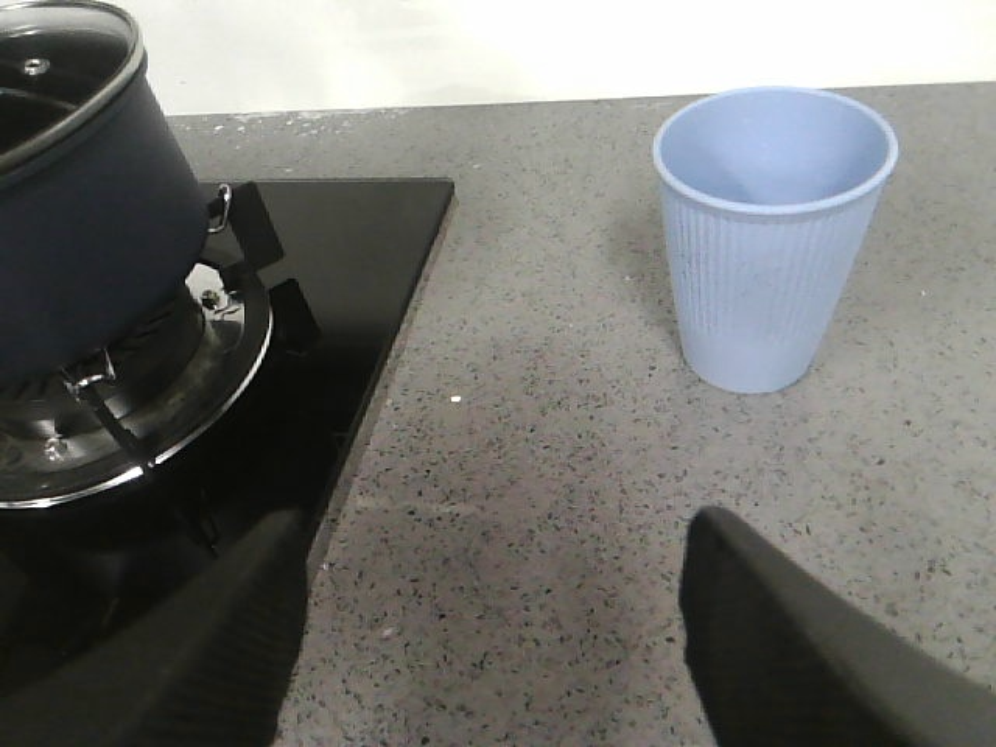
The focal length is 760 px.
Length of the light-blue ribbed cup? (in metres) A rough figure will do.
0.12
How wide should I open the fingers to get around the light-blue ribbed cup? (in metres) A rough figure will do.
0.07
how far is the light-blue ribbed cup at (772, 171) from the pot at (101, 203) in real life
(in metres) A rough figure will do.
0.25
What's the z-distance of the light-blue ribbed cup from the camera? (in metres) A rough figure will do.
0.29
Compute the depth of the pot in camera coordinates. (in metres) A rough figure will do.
0.28
